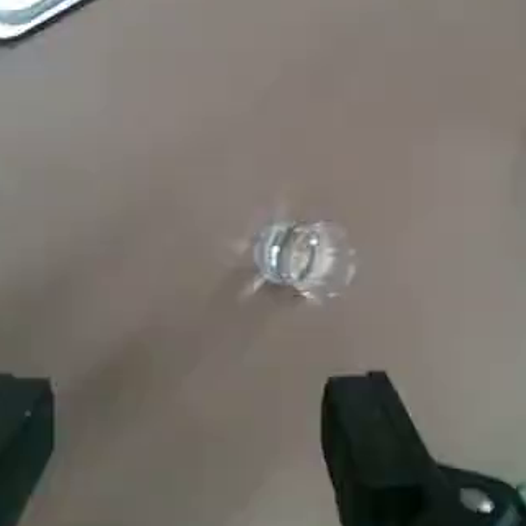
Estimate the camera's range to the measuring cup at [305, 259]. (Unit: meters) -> about 0.452 meters
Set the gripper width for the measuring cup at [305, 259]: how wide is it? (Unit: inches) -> about 2.3 inches
